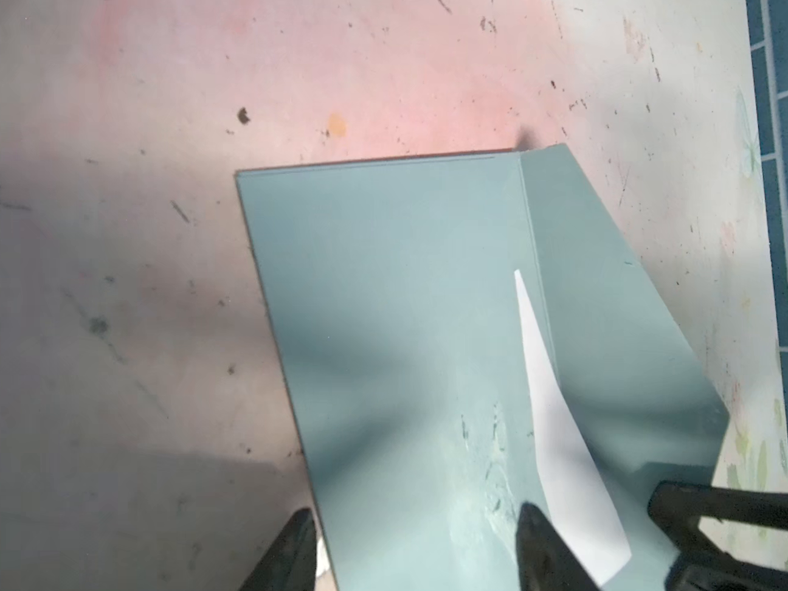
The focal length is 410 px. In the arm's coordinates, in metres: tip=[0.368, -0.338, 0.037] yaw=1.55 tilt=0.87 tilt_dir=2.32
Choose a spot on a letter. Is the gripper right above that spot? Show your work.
Letter: at (559, 438)
Where the gripper would land: (356, 496)
Gap right in the image ≈ 0.094 m
Gap up in the image ≈ 0.001 m
Image right, in the arm's axes = (cos(yaw), sin(yaw)) = (cos(1.55), sin(1.55)) = (0.021, 1.000)
Image up, in the arm's axes = (-sin(yaw), cos(yaw)) = (-1.000, 0.021)
Move = gap right * image right + gap up * image up = 0.094 * (0.021, 1.000) + 0.001 * (-1.000, 0.021) = (0.001, 0.094) m
Goal = tip + move = (0.368, -0.338) + (0.001, 0.094) = (0.369, -0.244) m
Distance to move = sqrt(0.001^2 + 0.094^2) = 0.094 m
Lined up (within 0.02 m)? 0.094 >= 0.02, so no
